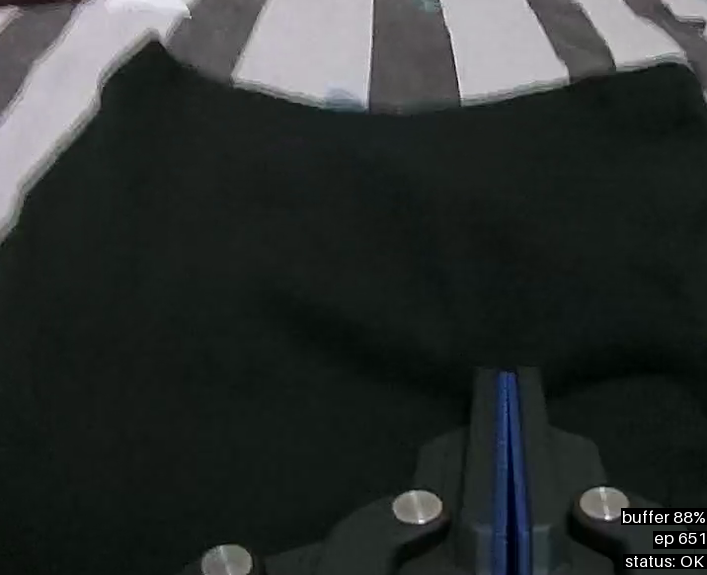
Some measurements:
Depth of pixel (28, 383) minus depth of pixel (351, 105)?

approximately -14.3 centimetres

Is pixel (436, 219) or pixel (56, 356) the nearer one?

pixel (56, 356)

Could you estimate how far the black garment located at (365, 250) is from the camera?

approximately 13.5 centimetres

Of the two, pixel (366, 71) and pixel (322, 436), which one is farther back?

pixel (366, 71)

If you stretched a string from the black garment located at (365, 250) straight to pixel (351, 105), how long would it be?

approximately 13.2 centimetres

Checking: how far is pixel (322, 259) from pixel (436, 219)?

approximately 2.9 centimetres

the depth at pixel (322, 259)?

approximately 13.2 centimetres

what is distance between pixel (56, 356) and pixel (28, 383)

approximately 0.9 centimetres

